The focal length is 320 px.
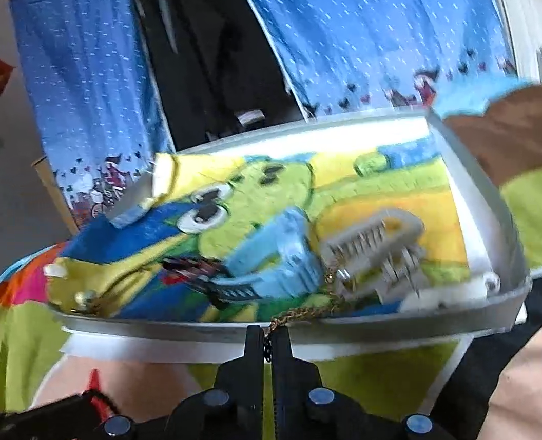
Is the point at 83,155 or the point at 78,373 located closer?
the point at 78,373

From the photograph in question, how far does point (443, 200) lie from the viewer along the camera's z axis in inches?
8.77

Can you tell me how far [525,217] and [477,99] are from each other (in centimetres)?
24.3

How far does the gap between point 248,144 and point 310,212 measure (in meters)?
0.15

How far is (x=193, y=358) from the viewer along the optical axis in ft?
0.59

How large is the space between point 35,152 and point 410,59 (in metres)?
2.48

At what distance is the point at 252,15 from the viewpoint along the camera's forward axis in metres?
0.81

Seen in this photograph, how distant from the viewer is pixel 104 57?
824mm

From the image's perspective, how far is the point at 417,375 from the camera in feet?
0.44

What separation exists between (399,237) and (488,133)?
0.23m

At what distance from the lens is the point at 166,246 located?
28.8 centimetres

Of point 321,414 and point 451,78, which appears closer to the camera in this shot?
point 321,414

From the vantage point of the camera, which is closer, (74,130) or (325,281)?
(325,281)

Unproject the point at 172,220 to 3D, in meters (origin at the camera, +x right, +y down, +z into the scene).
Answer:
(-0.104, -0.001, 0.324)

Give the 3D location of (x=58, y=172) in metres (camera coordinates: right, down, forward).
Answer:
(-0.859, -0.220, 1.066)

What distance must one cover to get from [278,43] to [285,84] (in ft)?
0.74

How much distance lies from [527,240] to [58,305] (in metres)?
0.38

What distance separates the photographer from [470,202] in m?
0.20

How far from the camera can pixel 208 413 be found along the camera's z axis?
6.9 centimetres

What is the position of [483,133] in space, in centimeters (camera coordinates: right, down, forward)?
(22.5, -9.9, 27.3)

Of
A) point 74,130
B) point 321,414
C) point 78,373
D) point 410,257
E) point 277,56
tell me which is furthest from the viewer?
point 74,130

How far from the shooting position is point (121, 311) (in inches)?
9.09

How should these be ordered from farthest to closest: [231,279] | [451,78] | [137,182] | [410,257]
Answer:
[451,78] → [137,182] → [231,279] → [410,257]
